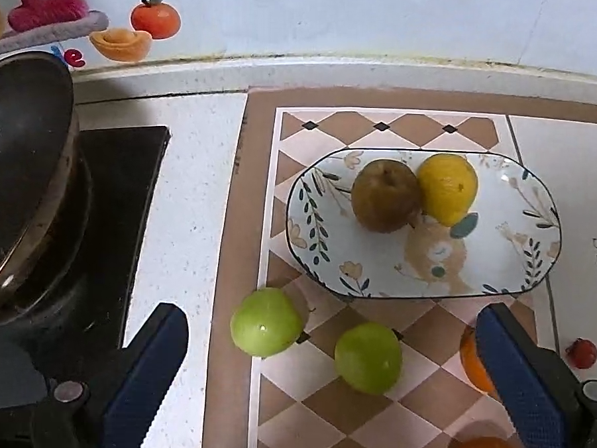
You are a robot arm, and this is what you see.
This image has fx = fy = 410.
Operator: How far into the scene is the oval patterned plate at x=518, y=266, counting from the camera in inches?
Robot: roughly 14.5 inches
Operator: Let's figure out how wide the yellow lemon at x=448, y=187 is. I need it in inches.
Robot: roughly 2.1 inches
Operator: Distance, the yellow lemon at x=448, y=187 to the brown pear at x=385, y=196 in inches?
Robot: roughly 2.3 inches
